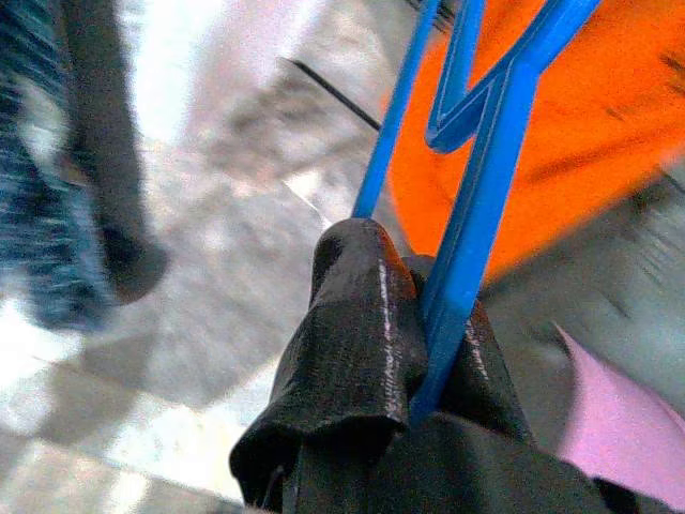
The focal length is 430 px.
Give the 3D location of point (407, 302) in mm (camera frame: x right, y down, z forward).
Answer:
(9, 7, 62)

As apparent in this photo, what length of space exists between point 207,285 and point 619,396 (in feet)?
2.02

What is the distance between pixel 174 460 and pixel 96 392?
5.95 inches

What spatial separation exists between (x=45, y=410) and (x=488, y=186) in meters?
0.72

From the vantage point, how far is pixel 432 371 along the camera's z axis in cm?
6.0

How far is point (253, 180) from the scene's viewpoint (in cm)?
89.3

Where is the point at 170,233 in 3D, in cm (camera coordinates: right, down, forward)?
(-30.8, -3.2, 77.4)

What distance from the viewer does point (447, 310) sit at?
0.210ft

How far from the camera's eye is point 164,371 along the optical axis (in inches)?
26.72

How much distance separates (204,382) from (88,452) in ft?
0.57

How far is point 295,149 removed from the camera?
0.98 meters

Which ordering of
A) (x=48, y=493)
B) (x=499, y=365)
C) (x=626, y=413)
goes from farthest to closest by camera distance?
(x=48, y=493) > (x=626, y=413) > (x=499, y=365)

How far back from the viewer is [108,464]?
58.7 centimetres

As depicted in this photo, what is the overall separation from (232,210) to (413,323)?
0.82 m

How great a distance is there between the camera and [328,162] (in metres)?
1.00

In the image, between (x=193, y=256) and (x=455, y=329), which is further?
(x=193, y=256)

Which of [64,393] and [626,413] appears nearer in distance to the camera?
[626,413]

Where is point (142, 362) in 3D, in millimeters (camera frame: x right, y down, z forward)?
(-310, 170, 671)

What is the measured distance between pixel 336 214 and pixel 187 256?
0.32m

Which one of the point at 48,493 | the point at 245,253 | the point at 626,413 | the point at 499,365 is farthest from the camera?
the point at 245,253

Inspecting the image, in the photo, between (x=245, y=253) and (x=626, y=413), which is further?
(x=245, y=253)

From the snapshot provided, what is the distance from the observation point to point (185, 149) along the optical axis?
854 millimetres

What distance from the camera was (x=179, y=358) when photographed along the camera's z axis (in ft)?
2.28
